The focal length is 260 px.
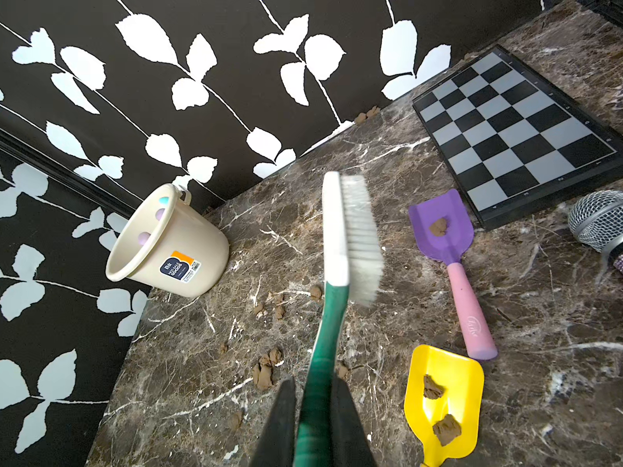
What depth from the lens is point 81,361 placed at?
26.21 inches

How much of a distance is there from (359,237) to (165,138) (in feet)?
2.353

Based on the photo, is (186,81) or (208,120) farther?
(208,120)

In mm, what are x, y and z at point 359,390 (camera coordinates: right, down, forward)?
(60, 183, 322)

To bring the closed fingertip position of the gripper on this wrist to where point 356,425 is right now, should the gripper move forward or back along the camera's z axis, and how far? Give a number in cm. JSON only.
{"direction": "back", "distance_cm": 2.5}

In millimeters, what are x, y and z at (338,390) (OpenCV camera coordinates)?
(8, 46, 82)

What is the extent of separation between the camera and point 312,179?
1.949 ft

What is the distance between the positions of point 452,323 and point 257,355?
0.308 meters

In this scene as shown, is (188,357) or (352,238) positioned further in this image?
(188,357)

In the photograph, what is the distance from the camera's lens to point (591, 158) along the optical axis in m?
0.276

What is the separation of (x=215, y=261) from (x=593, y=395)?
1.943ft

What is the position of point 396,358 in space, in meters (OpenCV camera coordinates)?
(0.104, 0.142, 0.316)

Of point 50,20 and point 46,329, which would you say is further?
point 46,329

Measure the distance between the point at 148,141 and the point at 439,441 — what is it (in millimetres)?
816

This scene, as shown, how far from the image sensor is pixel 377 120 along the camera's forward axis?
562mm

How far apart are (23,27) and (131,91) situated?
0.181 m

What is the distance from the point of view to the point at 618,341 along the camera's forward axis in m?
0.222

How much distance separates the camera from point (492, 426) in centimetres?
24.1

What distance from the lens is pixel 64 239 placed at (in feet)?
2.369

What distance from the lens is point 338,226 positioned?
139mm

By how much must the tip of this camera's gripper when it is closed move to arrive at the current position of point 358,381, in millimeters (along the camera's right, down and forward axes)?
(59, 123, 233)

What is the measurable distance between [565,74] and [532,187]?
20.8 cm

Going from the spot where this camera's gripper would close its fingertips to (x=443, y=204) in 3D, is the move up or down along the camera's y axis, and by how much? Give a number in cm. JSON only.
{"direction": "up", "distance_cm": 8.9}

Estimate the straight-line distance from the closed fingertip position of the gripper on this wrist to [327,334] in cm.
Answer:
2.3

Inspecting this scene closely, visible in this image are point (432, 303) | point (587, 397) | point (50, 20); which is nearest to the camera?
point (587, 397)

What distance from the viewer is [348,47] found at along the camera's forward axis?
0.525 m

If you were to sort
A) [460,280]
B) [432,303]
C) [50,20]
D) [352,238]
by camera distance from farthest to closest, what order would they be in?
[50,20], [432,303], [460,280], [352,238]
